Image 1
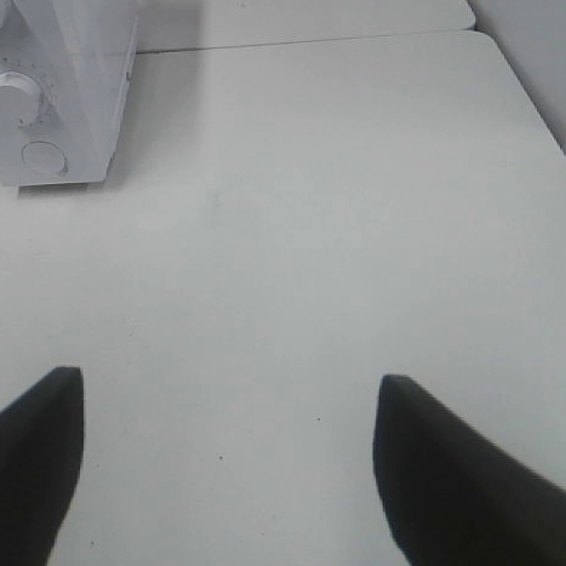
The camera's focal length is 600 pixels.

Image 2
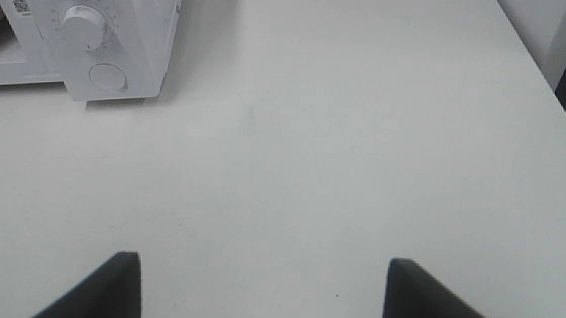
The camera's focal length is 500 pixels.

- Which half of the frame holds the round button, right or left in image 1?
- left
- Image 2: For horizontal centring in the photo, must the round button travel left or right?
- right
